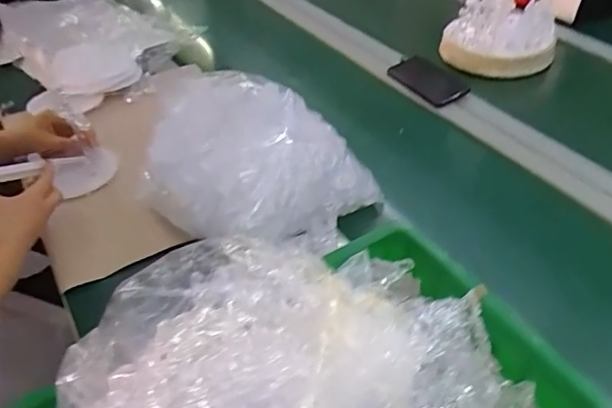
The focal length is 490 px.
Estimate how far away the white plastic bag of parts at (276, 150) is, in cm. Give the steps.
Endpoints: (143, 188), (381, 190)
Physical size ≈ 31.1 cm
Apparent size = √((381 - 143)² + (190 - 188)²) = 238 px
Depth = focal length × physical size / apparent size = 490 × 31.1 / 238 = 64.0 cm
